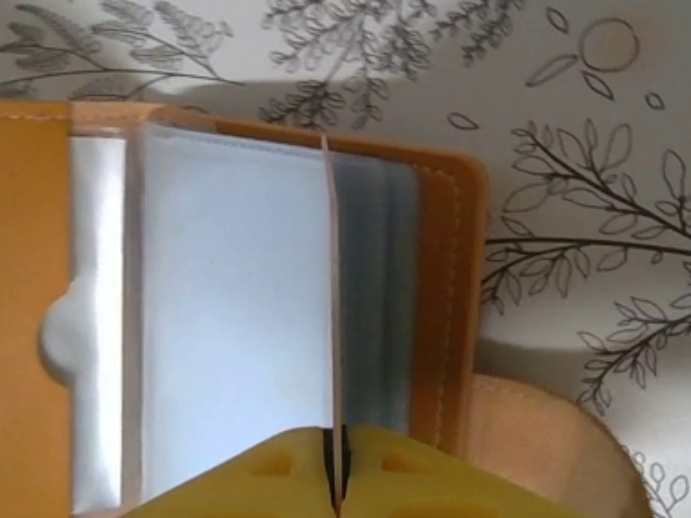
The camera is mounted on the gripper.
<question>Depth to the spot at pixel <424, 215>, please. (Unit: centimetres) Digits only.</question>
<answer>12.3</answer>
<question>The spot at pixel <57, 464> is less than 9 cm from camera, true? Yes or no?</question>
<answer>no</answer>
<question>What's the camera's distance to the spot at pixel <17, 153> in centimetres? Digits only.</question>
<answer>14.0</answer>
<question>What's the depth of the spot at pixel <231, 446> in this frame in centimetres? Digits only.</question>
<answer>14.3</answer>
